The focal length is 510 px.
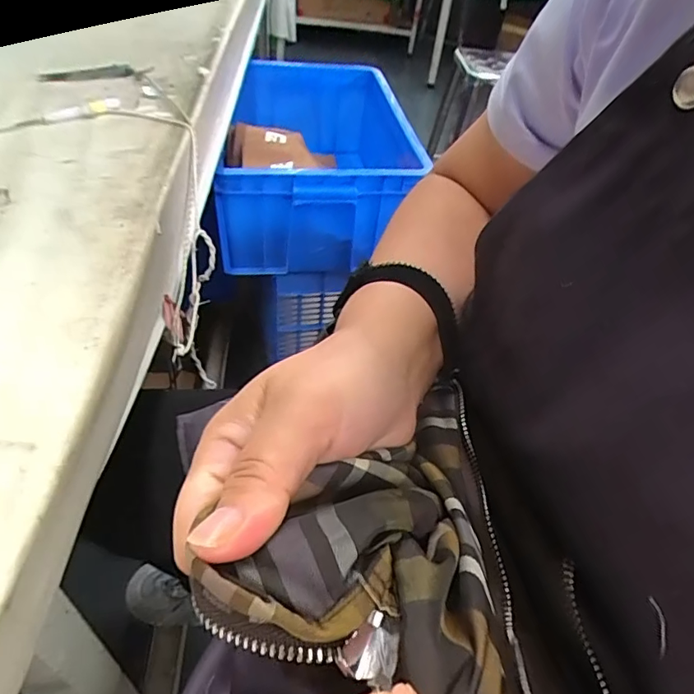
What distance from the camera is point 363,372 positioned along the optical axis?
0.18m

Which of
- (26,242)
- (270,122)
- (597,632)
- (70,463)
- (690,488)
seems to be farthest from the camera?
(270,122)

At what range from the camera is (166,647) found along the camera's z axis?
2.492 ft

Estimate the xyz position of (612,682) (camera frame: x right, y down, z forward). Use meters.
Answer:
(0.085, 0.107, 0.164)

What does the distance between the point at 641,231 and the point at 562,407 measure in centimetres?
6.4

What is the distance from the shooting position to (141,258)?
1.289ft

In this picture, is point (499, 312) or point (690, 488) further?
point (499, 312)

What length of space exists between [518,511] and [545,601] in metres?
0.03

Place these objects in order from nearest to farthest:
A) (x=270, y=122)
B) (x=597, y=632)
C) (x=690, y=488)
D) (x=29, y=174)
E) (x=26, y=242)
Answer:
1. (x=690, y=488)
2. (x=597, y=632)
3. (x=26, y=242)
4. (x=29, y=174)
5. (x=270, y=122)

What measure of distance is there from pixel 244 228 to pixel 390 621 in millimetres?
825

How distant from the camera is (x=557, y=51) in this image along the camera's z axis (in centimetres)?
24.2

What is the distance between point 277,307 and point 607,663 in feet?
3.12

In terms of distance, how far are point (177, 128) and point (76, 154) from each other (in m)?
0.12

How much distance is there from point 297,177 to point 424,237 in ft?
1.91

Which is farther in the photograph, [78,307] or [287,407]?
[78,307]

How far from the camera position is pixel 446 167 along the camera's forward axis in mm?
359

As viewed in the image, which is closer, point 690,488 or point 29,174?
point 690,488

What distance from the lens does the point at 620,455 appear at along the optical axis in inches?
6.05

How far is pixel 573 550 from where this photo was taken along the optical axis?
17.2 cm

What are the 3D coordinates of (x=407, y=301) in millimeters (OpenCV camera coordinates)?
(28, -21, 242)

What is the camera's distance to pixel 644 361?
0.515 feet

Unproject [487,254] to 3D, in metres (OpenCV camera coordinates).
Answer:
(0.062, -0.041, 0.227)

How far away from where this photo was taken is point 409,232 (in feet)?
1.07
